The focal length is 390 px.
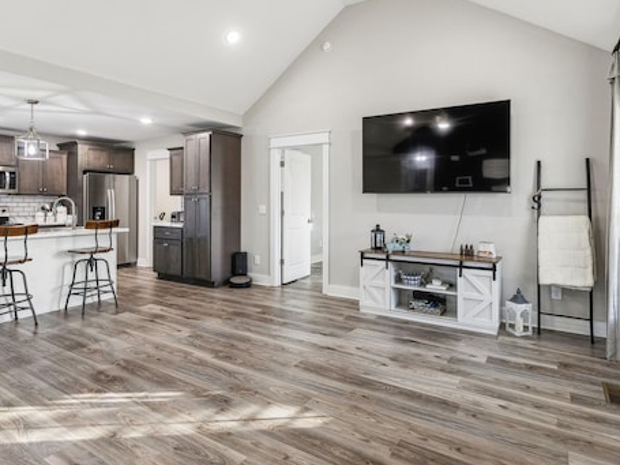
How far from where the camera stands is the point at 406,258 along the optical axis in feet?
13.9

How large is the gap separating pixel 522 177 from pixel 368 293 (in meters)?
2.08

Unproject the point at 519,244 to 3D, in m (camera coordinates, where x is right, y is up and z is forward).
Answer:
(2.20, -0.12, 4.02)

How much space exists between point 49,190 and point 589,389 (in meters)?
8.08

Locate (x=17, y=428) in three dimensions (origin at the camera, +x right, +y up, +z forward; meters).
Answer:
(-1.67, -1.12, 2.34)

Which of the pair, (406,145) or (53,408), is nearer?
(53,408)

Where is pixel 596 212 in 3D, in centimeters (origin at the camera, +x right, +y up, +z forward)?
(274, 20, 363)

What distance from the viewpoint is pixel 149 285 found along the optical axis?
6149 millimetres

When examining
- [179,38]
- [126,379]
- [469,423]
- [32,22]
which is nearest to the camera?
[469,423]

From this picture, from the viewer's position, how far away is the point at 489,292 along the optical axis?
3783 millimetres

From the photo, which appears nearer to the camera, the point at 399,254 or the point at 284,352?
the point at 284,352

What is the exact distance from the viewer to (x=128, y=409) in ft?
8.32

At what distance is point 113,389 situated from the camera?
279 centimetres

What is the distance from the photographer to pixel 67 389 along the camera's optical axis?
9.18ft

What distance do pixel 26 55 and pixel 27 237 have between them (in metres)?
1.96

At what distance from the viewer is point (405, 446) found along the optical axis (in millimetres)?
2120

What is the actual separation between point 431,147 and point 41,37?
4.04 metres

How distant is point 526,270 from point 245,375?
3.00 metres

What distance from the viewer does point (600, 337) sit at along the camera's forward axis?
3.68m

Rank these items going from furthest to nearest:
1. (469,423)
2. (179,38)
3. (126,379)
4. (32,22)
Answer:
(179,38)
(32,22)
(126,379)
(469,423)

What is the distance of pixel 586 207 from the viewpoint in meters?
3.65

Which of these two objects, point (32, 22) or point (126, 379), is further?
point (32, 22)

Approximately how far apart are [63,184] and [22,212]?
2.59 ft
